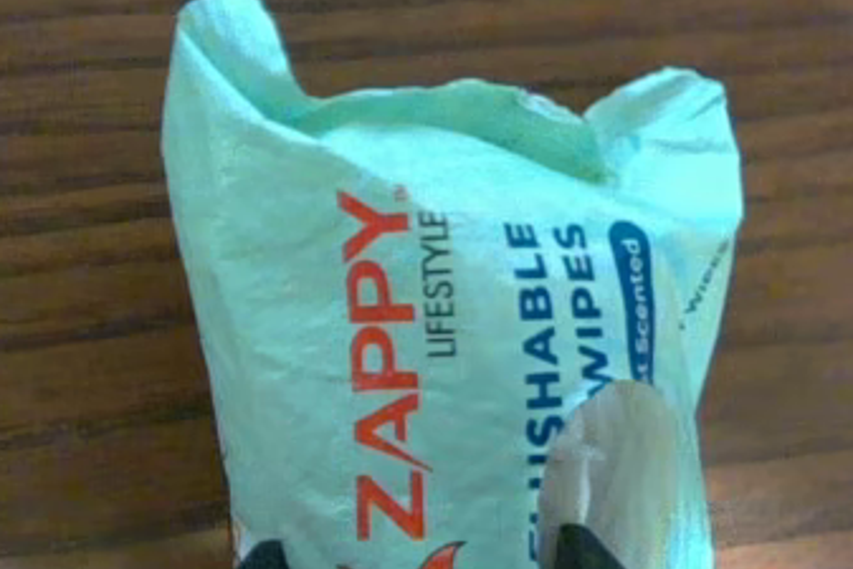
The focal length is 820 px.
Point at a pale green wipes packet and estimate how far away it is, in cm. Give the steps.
Position in the image: (459, 241)
Edge pixels: (212, 372), (694, 406)
Size in the image = sqrt((694 - 212)^2 + (406 - 372)^2) = 483 px
Actual size ≈ 5.5 cm
Distance = focal length * actual size / size in the image = 820 * 5.5 / 483 = 9.3 cm
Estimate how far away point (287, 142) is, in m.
0.09
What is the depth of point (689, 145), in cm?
10.2
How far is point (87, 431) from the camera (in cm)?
10.3
